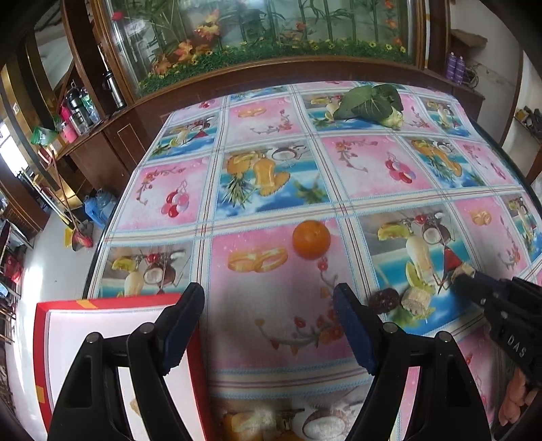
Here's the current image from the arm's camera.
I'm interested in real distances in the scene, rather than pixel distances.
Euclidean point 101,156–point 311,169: 55 inches
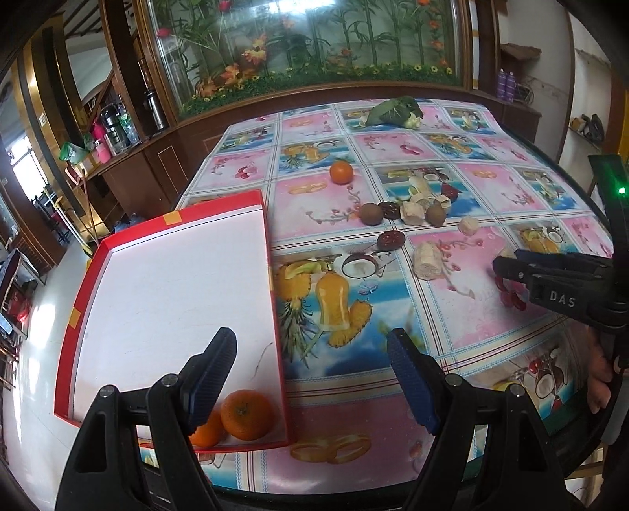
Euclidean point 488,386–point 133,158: 65 inches
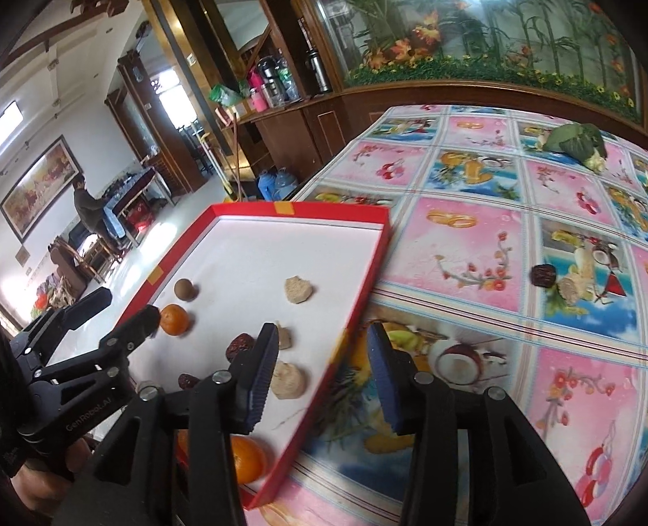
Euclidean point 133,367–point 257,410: 10 inches
